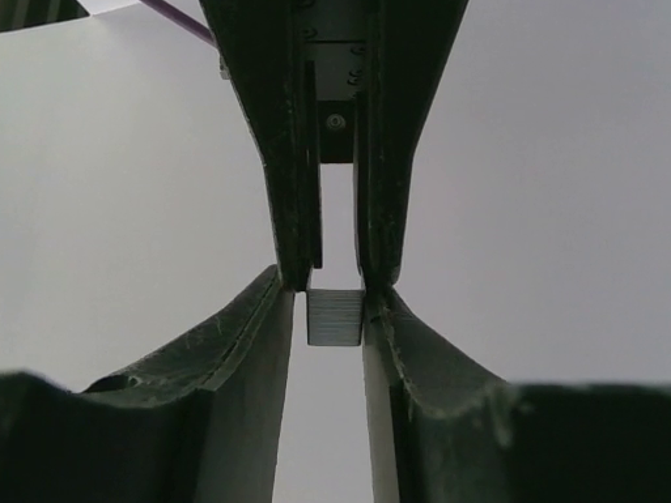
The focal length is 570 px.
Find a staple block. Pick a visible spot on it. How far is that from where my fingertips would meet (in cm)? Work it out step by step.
Where the fingertips would meet: at (326, 279), depth ≈ 14.9 cm
Staple block: at (335, 318), depth ≈ 12.5 cm
Ahead = object depth - fingertip depth = 12.5 - 14.9 = -2.4 cm
Right of the fingertips ≈ 0.3 cm
Down from the fingertips ≈ 0.6 cm
Total distance = sqrt(ahead^2 + right^2 + down^2) = sqrt((-2.4)^2 + 0.3^2 + 0.6^2) = 2.5 cm
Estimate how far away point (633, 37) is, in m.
0.674
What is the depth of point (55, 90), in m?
0.892
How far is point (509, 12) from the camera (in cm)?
72.8
